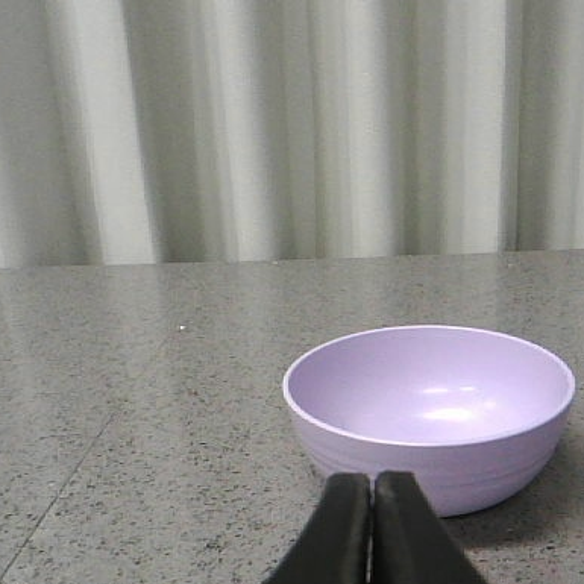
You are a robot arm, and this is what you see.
How far does the bowl near (454, 405) sit to either side of the jaws, in centimeters? Answer in JSON. Count left as positive.
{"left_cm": -4.5}
would 20 cm of forward travel leave the gripper short of the bowl near (454, 405)
Answer in JSON.
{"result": true}
